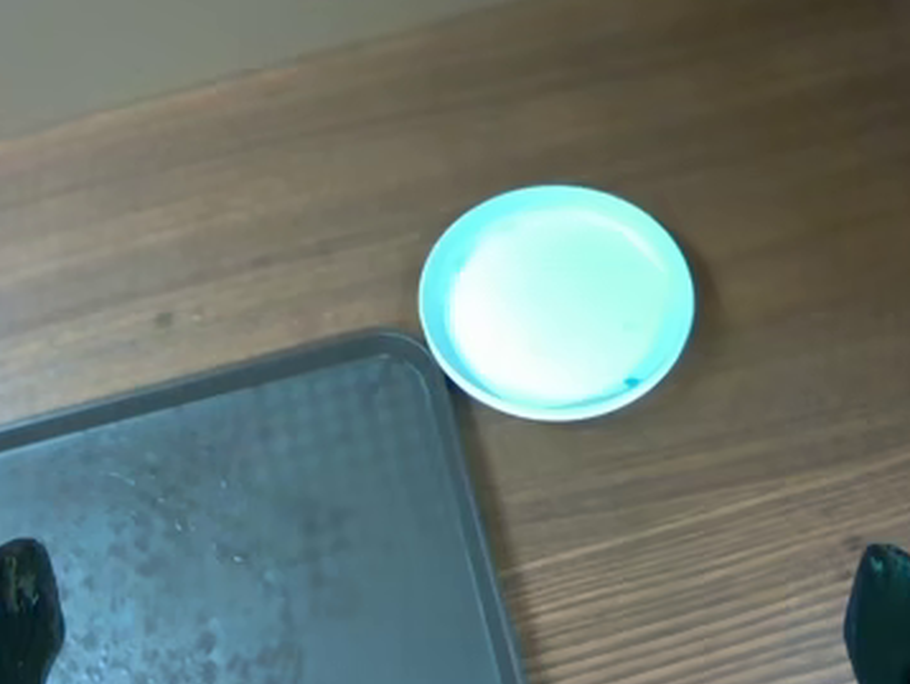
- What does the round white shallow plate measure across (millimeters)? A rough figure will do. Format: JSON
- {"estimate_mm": 186}
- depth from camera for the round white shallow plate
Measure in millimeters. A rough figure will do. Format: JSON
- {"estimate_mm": 596}
